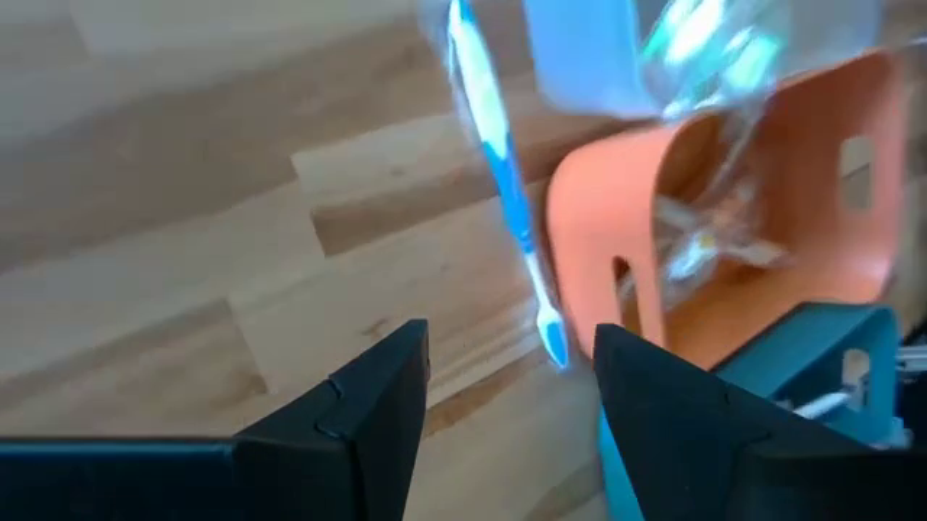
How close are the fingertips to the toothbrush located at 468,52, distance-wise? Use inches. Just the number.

5.8

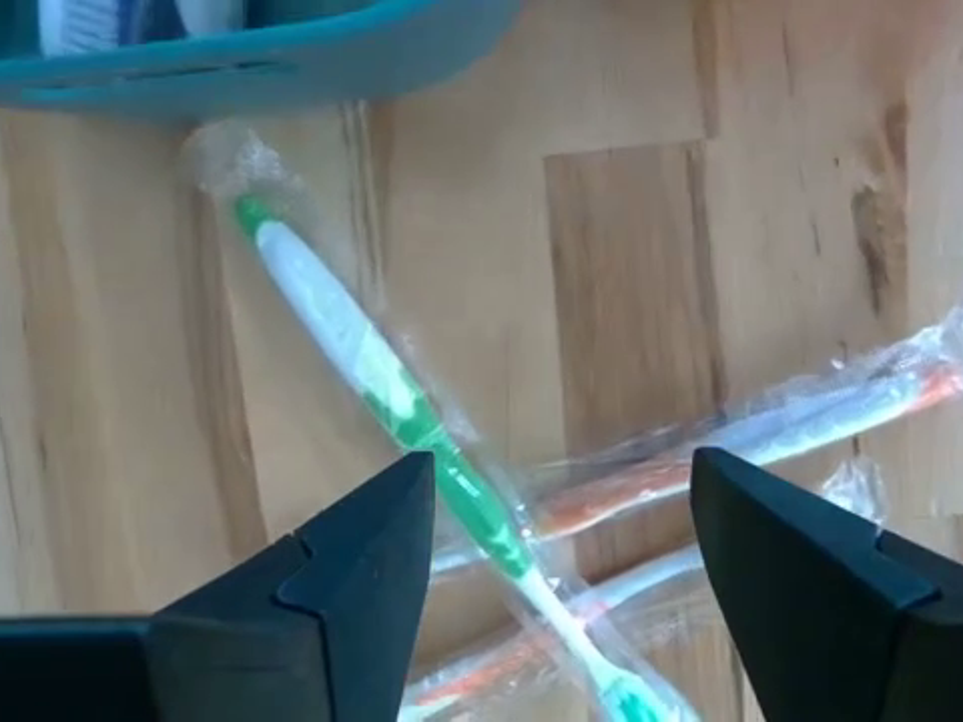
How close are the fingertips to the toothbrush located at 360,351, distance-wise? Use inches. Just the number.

3.0

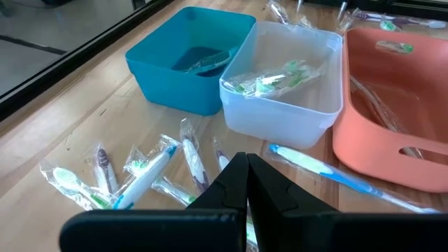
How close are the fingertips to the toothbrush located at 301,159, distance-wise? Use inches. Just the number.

6.1

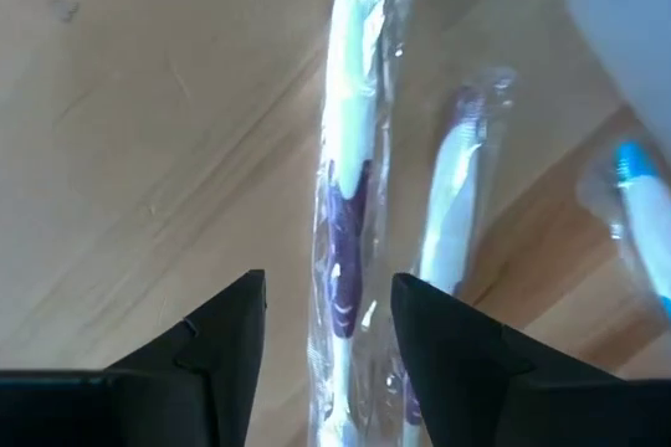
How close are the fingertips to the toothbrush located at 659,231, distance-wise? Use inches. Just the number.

4.5

